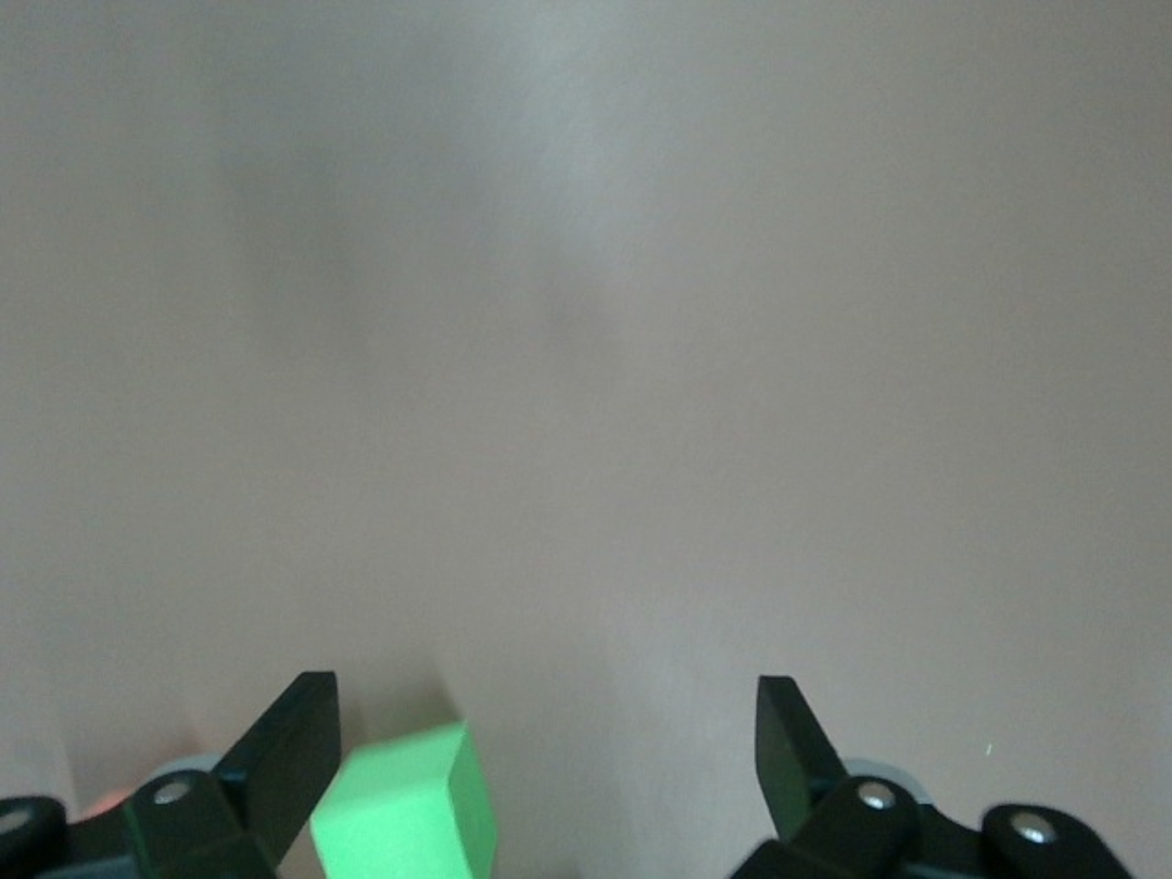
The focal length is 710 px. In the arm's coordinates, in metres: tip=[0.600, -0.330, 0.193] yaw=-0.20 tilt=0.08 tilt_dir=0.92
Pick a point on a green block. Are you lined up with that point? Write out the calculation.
Green block: pixel (405, 810)
Spot straight below the gripper: (558, 565)
Offset right in the image ≈ -0.067 m
Offset up in the image ≈ -0.094 m
Image right, in the arm's axes = (cos(yaw), sin(yaw)) = (cos(-0.20), sin(-0.20)) = (0.980, -0.199)
Image up, in the arm's axes = (-sin(yaw), cos(yaw)) = (0.199, 0.980)
Move = offset right × image right + offset up × image up = -0.067 × (0.980, -0.199) + (-0.094) × (0.199, 0.980) = (-0.084, -0.079) m
Target = tip + move = (0.600, -0.330) + (-0.084, -0.079) = (0.516, -0.409) m
Length of the move = √((-0.084)² + (-0.079)²) = 0.115 m
Lined up (within 0.02 m)? 0.115 ≥ 0.02, so no
